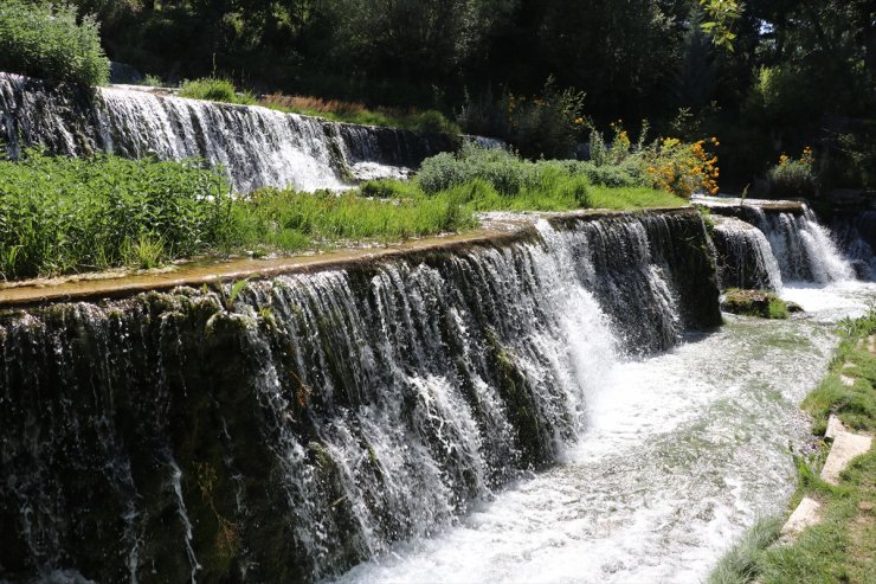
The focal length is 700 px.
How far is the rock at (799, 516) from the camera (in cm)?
478.9
